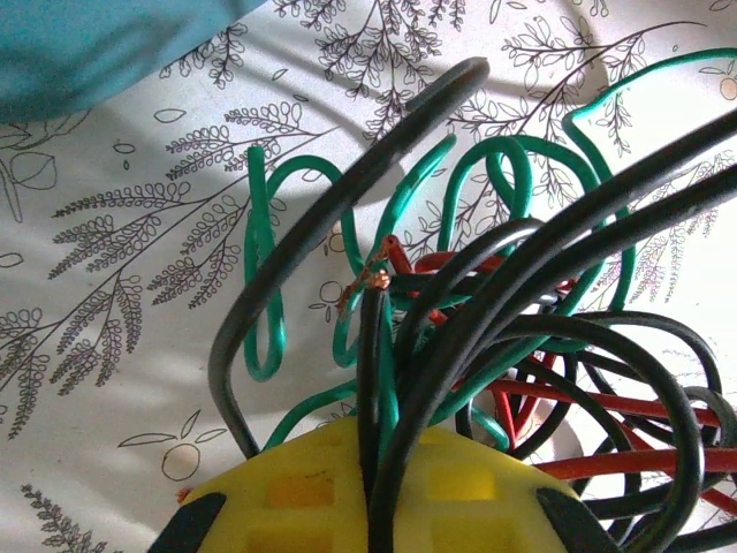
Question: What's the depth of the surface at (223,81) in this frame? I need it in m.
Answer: 0.111 m

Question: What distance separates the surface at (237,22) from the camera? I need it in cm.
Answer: 11.3 cm

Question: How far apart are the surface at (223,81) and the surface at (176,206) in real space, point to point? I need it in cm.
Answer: 3.4 cm

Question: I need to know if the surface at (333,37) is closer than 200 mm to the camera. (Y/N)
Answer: Y

